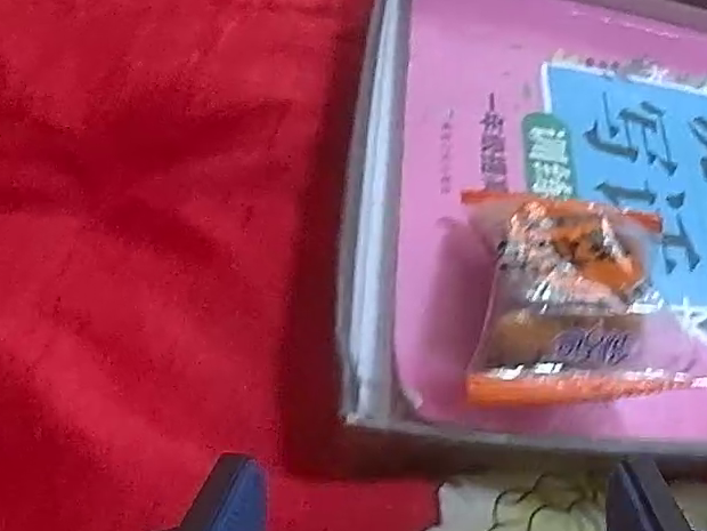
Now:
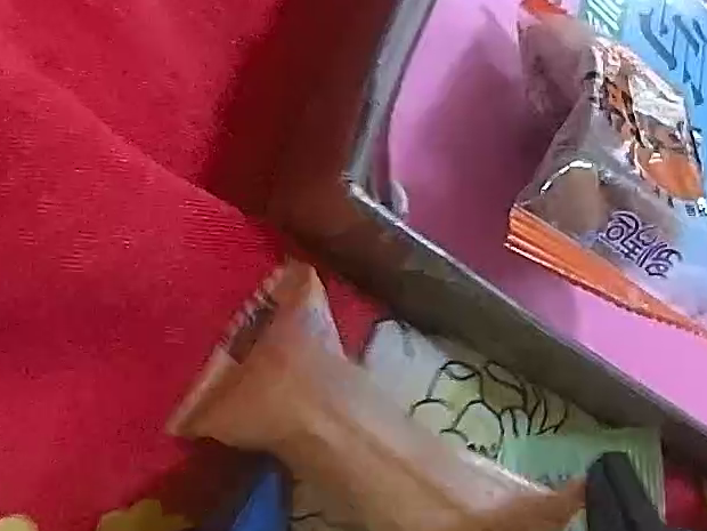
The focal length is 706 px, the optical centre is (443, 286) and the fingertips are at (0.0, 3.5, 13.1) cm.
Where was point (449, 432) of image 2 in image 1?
out of view
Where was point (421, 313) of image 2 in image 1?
[469, 466]
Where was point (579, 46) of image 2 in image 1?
[504, 219]
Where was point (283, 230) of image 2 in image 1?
[343, 457]
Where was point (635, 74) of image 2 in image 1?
[549, 216]
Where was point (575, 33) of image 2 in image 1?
[502, 207]
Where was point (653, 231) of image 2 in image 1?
[601, 331]
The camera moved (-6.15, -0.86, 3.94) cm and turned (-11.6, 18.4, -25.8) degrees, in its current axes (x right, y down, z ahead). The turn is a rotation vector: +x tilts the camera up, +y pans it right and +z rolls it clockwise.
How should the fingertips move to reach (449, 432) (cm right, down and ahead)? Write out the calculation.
Match in image 1: out of view, so can't triangulate
Depth ≈ 14.7 cm
Right of the camera = (x − centre x) × depth / focal length = (449 − 443) × 14.7 / 706 = 0.1 cm
Down from the camera = (y − centre y) × depth / focal length = (432 − 286) × 14.7 / 706 = 3.0 cm
Offset = (right, down, depth) − fingertips = (0.1, 3.0, 14.7) − (0.0, 3.5, 13.1) = (0.1, -0.5, 1.6) cm
Would closing now pinch that exact spot? no
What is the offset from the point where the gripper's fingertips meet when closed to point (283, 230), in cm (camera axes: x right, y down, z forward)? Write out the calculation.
Match in image 1: (343, 457)
Lens distortion: small
Corrected for the turn = (343, 457) rotated by (11.6, -18.4, 25.8) degrees = (63, 206)
Shift in x = 63 − 283 = -220 px
Pixels from centre = 63 − 443 = -380 px
Depth = (focal length × move right − pixels from centre × move ahead) / shift = (706 × (-6.15) − (-380) × 3.94) / (-220) = (-4341.9 − (-1497.2)) / (-220) = -2844.7 / (-220) = 12.9 cm
Right of the camera = (x − centre x) × depth / focal length = (283 − 443) × 12.9 / 706 = -2.9 cm
Down from the camera = (y − centre y) × depth / focal length = (230 − 286) × 12.9 / 706 = -1.0 cm
Offset = (right, down, depth) − fingertips = (-2.9, -1.0, 12.9) − (0.0, 3.5, 13.1) = (-2.9, -4.5, -0.2) cm
Would closing now pinch that exact spot? no
